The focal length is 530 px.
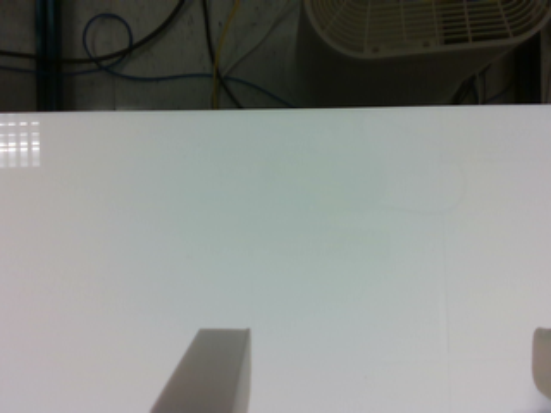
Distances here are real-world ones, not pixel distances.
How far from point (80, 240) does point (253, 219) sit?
0.106 m

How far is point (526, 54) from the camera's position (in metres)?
1.323

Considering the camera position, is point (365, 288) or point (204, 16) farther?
point (204, 16)

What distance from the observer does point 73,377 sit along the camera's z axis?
0.324 meters

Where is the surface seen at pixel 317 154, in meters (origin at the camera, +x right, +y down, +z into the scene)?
(0.025, -0.032, 0.324)

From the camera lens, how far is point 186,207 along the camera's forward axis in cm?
32.3

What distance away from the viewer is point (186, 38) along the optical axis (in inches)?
50.39

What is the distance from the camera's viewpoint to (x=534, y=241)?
32.4 cm

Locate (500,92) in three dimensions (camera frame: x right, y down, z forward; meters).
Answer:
(0.561, -0.285, 1.338)

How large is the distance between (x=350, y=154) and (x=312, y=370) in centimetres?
13.5

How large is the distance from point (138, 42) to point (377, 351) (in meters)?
1.136

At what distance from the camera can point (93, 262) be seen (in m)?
0.323

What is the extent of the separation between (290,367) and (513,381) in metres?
0.137

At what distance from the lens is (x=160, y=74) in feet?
4.213

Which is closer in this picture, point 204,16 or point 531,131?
point 531,131

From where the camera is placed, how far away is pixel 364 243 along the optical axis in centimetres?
32.4

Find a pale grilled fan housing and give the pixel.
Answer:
(431, 26)
